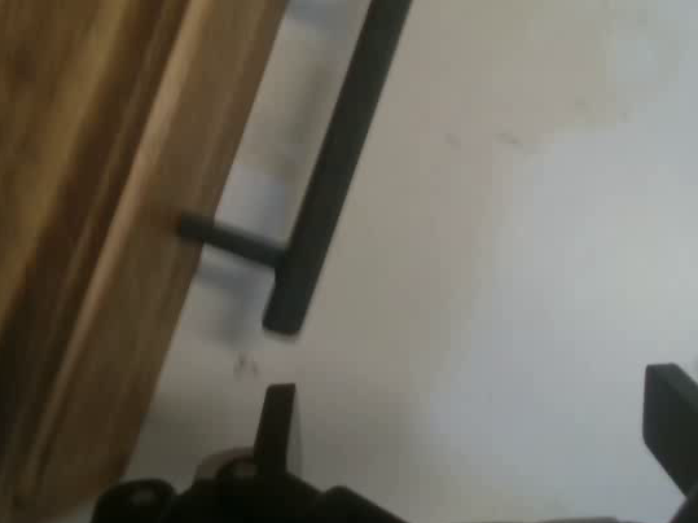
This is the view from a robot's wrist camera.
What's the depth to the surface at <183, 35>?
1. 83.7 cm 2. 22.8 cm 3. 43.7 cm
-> 2
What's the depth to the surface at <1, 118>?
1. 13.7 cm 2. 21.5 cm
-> 2
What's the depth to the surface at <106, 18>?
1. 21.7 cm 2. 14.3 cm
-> 1
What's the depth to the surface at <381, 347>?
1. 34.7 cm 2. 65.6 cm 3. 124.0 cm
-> 1
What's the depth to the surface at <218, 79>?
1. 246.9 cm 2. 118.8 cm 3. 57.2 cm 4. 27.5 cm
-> 4
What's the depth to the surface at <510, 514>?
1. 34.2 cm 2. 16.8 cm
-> 1
